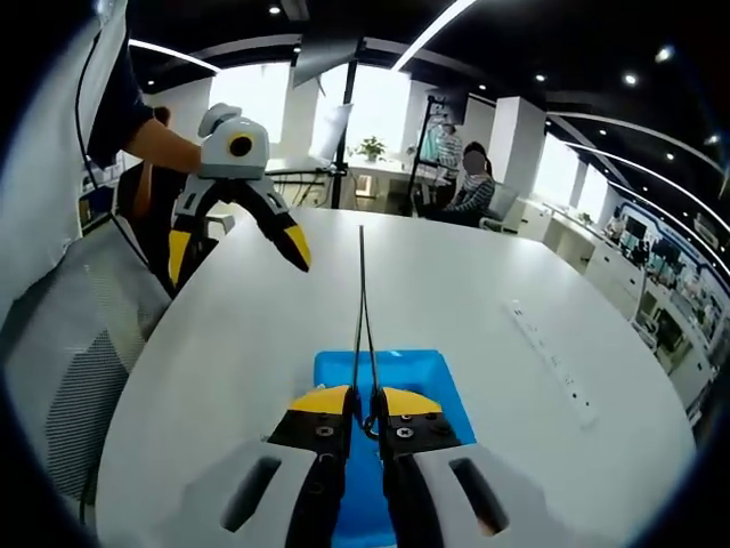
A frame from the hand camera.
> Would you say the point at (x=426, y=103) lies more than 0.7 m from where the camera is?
Yes
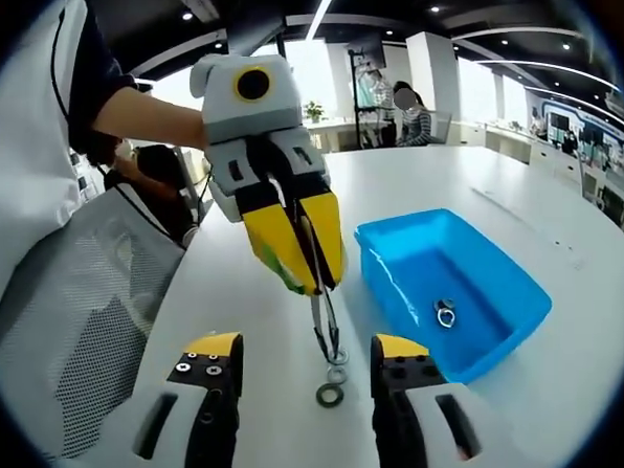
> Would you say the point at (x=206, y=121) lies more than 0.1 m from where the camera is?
Yes
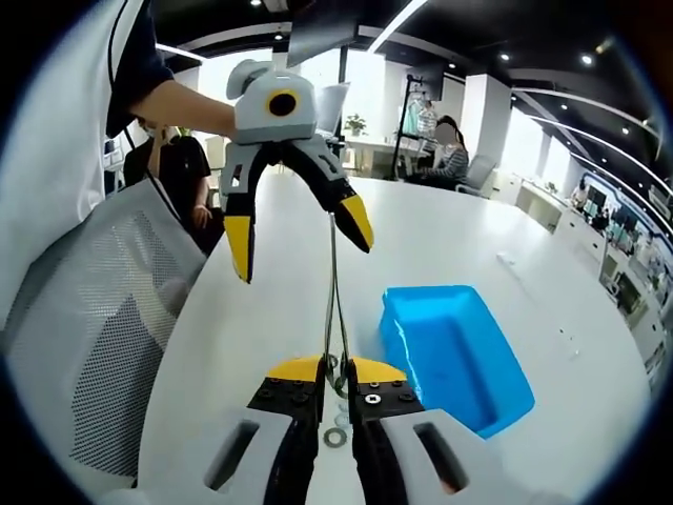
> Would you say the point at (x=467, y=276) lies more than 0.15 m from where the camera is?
Yes
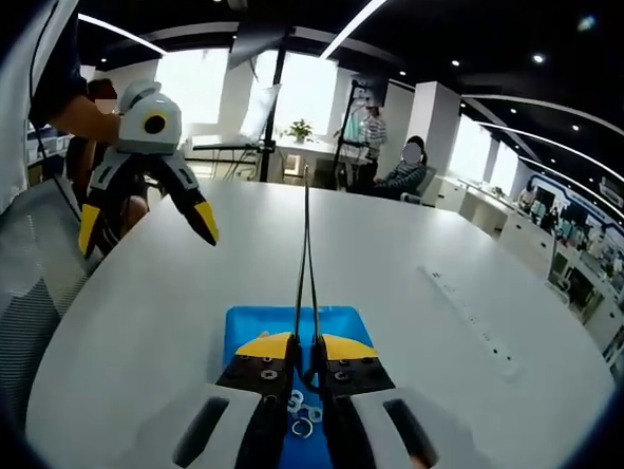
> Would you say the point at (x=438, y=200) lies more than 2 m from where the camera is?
Yes
